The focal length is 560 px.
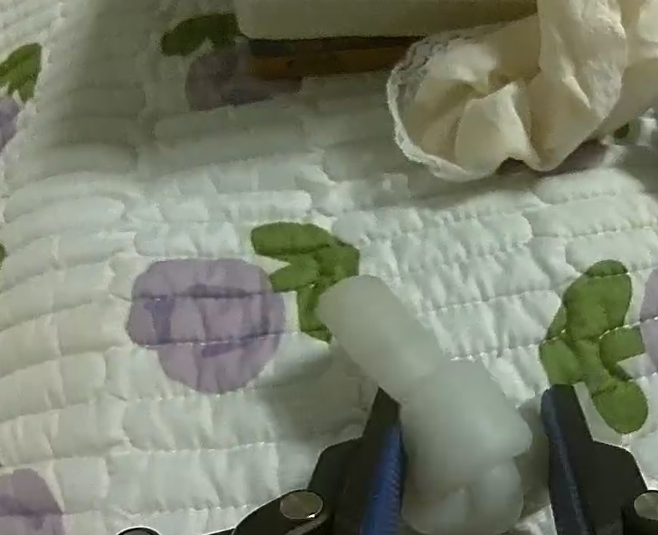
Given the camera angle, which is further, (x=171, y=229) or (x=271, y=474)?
(x=171, y=229)

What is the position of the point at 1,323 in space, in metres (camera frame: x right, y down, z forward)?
(-0.115, 0.018, 0.167)

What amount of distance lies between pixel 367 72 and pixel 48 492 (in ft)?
0.593

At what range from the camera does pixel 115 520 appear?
0.129 metres

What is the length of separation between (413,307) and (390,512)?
71 millimetres

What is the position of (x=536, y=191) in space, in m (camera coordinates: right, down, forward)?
(0.065, -0.024, 0.166)

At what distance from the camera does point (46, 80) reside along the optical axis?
224 millimetres

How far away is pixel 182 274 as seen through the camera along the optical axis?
0.166m

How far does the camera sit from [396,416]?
10.4 cm

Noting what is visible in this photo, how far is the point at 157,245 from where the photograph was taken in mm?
173

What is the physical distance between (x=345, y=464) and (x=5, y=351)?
131 millimetres

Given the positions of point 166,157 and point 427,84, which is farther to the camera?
point 166,157

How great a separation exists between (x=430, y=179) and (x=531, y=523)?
0.361ft

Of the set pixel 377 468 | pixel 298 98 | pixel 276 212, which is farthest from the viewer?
pixel 298 98

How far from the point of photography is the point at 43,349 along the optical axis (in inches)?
6.22

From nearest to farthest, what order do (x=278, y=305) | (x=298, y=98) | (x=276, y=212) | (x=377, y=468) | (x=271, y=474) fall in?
(x=377, y=468) → (x=271, y=474) → (x=278, y=305) → (x=276, y=212) → (x=298, y=98)

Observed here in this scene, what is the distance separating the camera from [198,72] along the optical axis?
212 mm

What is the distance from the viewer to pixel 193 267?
167 millimetres

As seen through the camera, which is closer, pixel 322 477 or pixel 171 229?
pixel 322 477

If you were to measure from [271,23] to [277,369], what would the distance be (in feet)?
0.375

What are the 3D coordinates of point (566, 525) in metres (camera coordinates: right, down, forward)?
(0.038, 0.044, 0.081)

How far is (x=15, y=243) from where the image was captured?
0.183 m
